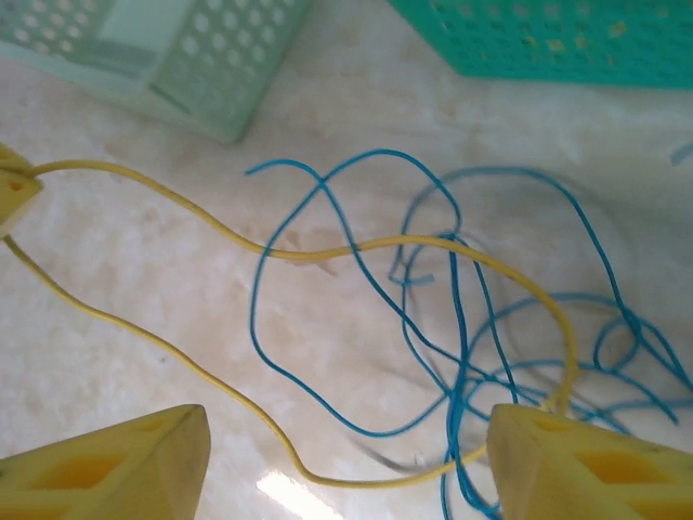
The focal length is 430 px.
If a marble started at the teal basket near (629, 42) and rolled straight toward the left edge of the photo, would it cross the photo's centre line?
yes
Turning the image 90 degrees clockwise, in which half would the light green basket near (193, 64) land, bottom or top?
top
